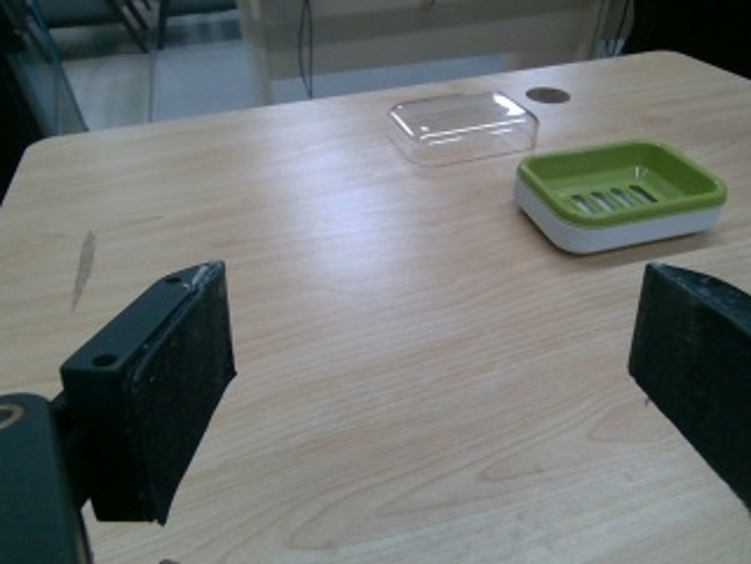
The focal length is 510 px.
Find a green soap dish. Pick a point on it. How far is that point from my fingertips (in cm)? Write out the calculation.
Where the fingertips would meet: at (426, 311), depth ≈ 11.2 cm
Green soap dish: at (620, 193), depth ≈ 39.5 cm
Forward = object depth - fingertip depth = 39.5 - 11.2 = 28.3 cm
Right of the fingertips ≈ 17.9 cm
Down from the fingertips ≈ -7.4 cm
Distance = √(forward² + right² + down²) = √(28.3² + 17.9² + (-7.4)²) = 34.3 cm
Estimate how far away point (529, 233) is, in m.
0.375
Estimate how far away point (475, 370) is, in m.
0.280
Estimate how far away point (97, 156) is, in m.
0.489
